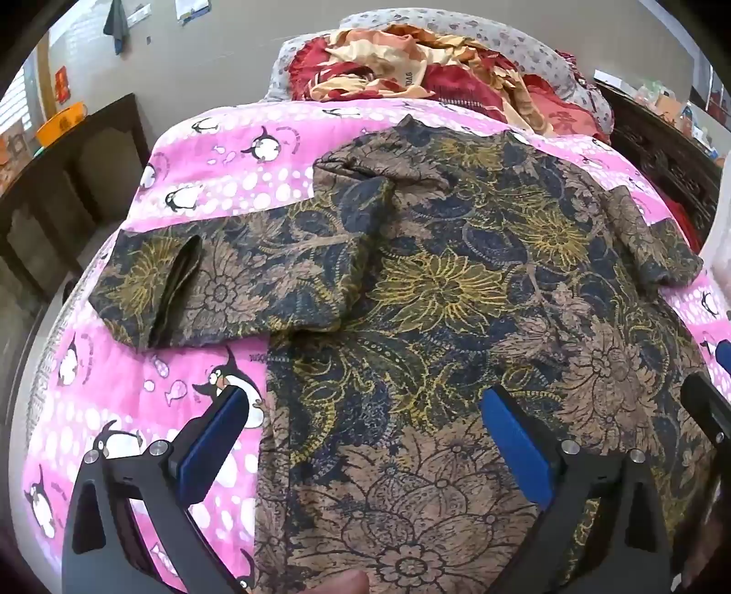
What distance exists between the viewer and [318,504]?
0.121 meters

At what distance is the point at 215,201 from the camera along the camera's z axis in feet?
0.846

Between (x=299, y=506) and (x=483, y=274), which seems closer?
(x=299, y=506)

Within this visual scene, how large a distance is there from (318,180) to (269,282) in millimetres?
125

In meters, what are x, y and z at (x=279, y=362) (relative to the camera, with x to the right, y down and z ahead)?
(-0.054, 0.035, 0.168)

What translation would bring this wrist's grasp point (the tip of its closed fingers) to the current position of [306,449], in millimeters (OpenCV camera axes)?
(-33, 45, 9)

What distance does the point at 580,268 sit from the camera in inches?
8.54

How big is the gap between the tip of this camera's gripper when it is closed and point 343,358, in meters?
0.045

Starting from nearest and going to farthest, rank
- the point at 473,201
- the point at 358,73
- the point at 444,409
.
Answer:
the point at 444,409 → the point at 473,201 → the point at 358,73

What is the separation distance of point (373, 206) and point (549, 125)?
0.846 meters

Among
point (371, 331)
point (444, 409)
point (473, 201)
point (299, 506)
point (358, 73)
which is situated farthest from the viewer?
point (358, 73)

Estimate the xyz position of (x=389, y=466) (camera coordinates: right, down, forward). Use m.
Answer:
(0.013, 0.086, 0.134)

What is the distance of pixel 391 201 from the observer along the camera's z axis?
0.260m

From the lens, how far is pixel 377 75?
48.8 centimetres

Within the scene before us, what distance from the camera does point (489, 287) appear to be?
0.658ft

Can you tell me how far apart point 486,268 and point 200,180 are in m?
0.327

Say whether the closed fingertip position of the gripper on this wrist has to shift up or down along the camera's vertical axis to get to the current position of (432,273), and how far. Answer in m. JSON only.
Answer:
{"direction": "up", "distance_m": 0.060}

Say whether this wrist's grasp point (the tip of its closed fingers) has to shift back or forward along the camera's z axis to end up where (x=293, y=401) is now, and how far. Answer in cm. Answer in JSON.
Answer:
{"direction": "forward", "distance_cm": 2.5}

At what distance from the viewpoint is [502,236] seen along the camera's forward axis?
0.226 m

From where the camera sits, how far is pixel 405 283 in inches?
8.21

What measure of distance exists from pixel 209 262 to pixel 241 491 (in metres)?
0.177

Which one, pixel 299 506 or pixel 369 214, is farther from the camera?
pixel 369 214

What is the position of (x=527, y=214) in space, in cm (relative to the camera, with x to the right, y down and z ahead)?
(16.9, -9.6, 24.8)

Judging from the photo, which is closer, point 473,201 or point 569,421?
point 569,421

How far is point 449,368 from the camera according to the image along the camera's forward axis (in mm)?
167

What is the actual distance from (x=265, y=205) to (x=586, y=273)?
334mm

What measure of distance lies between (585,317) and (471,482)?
16.8cm
